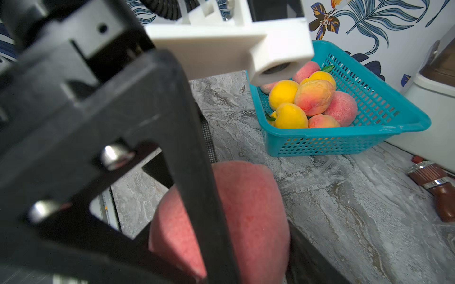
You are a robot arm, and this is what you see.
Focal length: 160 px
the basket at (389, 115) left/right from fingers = Right: 305 mm.
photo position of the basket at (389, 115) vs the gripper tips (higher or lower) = Higher.
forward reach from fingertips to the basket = 215 mm.
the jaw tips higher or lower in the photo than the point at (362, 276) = Higher.
